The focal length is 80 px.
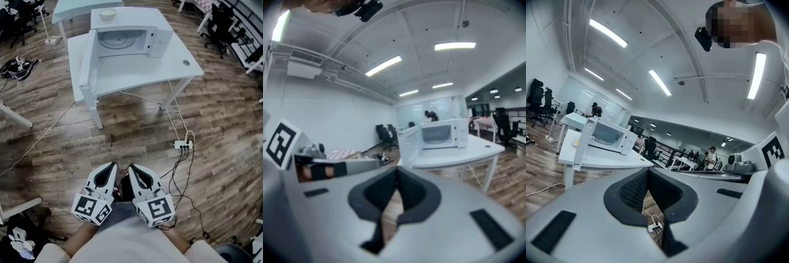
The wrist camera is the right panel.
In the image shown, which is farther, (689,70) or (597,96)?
(597,96)

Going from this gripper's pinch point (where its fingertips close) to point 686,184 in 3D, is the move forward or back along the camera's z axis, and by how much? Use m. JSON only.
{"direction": "back", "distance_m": 0.049}

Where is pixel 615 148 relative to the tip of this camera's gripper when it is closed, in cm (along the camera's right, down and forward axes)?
(-40.9, 12.2, 57.7)

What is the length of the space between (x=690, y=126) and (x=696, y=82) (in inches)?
70.91

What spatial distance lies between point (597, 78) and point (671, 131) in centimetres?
626.9

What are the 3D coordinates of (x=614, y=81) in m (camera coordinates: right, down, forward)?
(-3.057, -3.671, 4.483)

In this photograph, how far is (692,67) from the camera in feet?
6.663

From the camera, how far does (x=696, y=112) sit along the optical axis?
3303mm

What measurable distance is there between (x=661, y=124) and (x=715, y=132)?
3498 mm

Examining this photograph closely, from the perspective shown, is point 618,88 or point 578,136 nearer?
point 578,136

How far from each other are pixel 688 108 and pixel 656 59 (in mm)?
2496

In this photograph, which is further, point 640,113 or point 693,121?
point 640,113

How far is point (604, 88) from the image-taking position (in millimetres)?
4216

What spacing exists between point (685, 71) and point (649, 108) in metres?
3.115

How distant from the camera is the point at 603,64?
2961 millimetres

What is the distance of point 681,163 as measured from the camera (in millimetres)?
3995

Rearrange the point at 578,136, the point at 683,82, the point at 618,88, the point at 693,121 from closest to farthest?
the point at 578,136, the point at 683,82, the point at 693,121, the point at 618,88

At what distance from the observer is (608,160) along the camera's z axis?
0.487m

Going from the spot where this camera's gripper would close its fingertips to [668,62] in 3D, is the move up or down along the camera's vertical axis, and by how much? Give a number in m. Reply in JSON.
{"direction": "up", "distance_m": 2.550}

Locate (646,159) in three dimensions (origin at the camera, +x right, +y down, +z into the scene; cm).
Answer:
(-13.9, 37.3, 96.9)

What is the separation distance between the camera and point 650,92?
15.326ft

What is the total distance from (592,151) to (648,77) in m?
4.185

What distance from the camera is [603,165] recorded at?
1.332 feet

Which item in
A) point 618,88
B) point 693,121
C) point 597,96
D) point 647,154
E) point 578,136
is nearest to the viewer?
point 578,136

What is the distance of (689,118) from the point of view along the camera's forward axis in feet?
11.258

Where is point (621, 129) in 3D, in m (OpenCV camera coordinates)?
(-0.340, -0.017, 0.691)

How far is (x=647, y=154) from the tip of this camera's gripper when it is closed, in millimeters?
2650
